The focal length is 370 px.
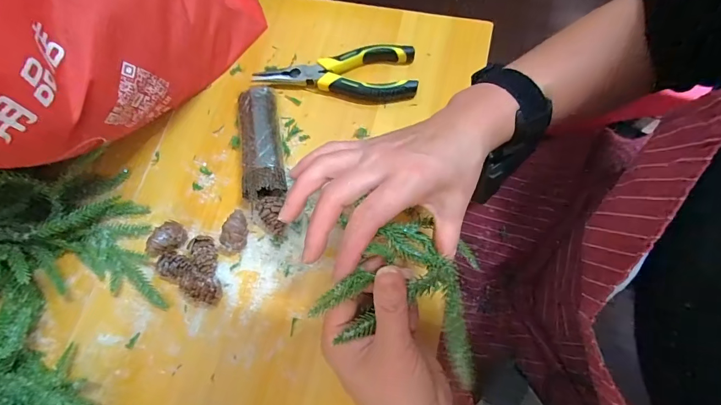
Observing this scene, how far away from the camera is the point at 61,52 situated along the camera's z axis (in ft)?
0.792

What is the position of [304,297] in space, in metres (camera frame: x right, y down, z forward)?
(-0.047, 0.079, 0.309)

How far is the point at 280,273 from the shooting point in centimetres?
31.6

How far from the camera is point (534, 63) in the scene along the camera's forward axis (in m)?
0.279

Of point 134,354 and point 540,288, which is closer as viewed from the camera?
point 134,354

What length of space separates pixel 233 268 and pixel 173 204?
0.088 m

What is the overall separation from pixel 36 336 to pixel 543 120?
1.480 ft

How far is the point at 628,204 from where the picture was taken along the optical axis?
225mm

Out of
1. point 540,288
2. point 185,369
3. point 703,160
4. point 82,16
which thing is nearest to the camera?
point 703,160

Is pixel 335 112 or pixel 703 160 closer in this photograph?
pixel 703 160

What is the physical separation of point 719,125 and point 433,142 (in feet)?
0.468

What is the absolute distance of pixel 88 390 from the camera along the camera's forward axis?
11.74 inches

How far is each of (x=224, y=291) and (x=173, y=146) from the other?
158 millimetres

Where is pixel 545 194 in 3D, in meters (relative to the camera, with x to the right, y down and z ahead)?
(0.180, -0.008, 0.359)

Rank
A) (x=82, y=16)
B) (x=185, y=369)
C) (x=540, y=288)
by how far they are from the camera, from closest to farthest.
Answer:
(x=82, y=16)
(x=185, y=369)
(x=540, y=288)

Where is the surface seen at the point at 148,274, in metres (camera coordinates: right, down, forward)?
(-0.182, 0.062, 0.317)

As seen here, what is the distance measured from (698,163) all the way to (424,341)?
0.185 meters

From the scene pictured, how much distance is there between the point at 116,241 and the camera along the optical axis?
1.084 feet

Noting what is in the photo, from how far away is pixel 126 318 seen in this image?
31.3 cm

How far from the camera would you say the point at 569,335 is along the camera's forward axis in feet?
1.021

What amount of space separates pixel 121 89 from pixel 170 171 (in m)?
0.095

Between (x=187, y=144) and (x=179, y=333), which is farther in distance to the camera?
(x=187, y=144)

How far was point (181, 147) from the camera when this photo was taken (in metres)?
0.366
